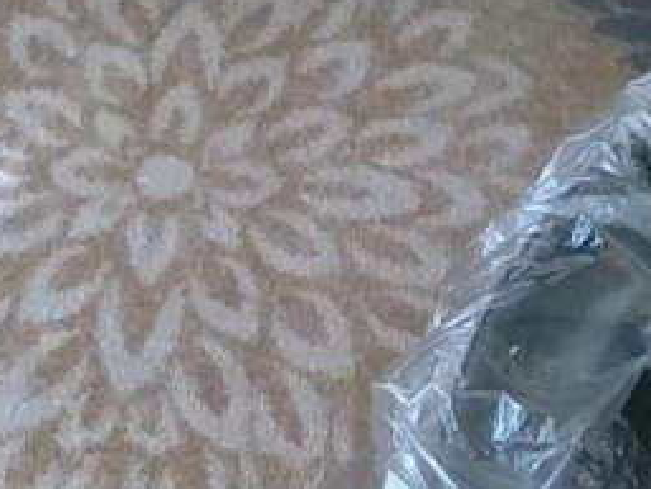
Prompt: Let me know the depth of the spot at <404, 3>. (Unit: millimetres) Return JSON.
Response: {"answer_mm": 654}

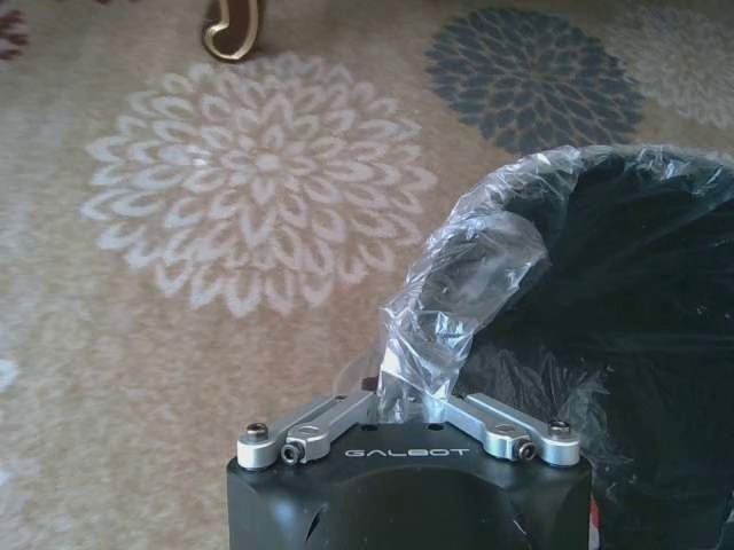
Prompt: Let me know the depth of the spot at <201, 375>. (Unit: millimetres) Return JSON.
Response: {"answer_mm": 475}

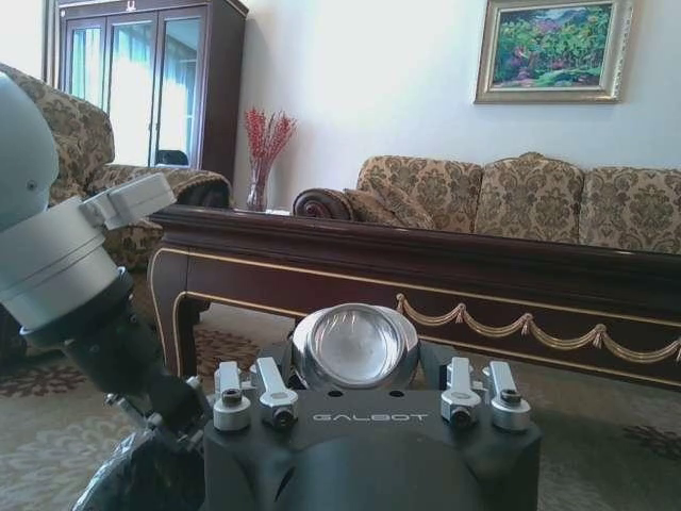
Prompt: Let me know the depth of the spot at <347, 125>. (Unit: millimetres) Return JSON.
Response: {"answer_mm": 2999}

